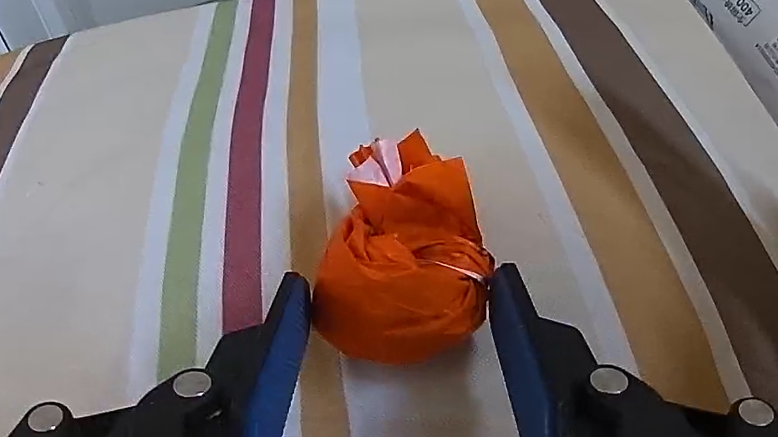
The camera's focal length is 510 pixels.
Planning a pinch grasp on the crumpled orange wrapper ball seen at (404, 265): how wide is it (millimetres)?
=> 39
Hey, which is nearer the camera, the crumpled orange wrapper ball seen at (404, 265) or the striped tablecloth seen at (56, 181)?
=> crumpled orange wrapper ball
